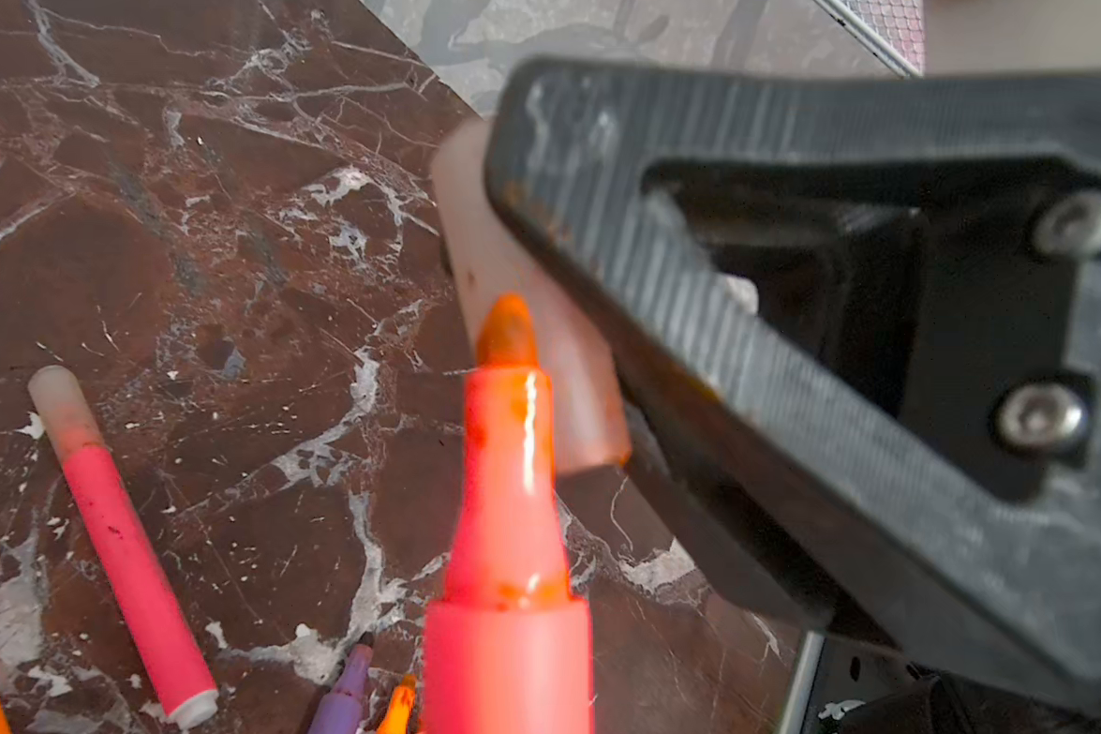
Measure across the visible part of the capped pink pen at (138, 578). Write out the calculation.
Physical size ≈ 13.5 cm
Edges: (49, 367), (199, 723)
Size in pixels = sqrt((199 - 49)^2 + (723 - 367)^2) = 386 px
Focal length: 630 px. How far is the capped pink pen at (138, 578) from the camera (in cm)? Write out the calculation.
Depth = focal length * physical size / size in pixels = 630 * 13.5 / 386 = 22.0 cm
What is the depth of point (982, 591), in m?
0.06
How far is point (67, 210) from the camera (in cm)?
29.0
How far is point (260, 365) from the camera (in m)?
0.29
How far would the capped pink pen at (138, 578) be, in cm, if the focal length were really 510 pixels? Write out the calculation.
Depth = focal length * physical size / size in pixels = 510 * 13.5 / 386 = 17.8 cm
